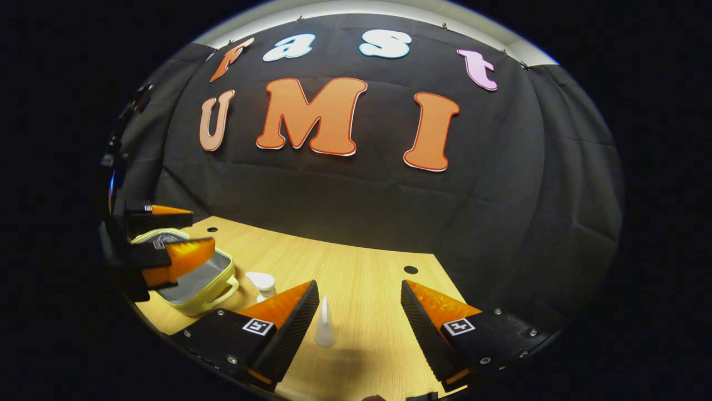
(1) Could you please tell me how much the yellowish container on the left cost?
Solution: I can't tell its cost from the photo.
(2) Based on this photo, what's the distance between the point seen at (261, 283) and the light wooden table seen at (367, 262)? [centimetres]
Solution: 44 cm
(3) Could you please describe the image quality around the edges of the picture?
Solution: Dark, with strong fisheye distortion.
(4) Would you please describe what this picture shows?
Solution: A fisheye view shows a gripper with black and orange fingers over a light wooden table holding a yellowish container and small white items, with large colorful letters on a black curtain behind it.
(5) What distance is the light wooden table seen at (367, 262) from the camera at? [centimetres]
Solution: 60 cm
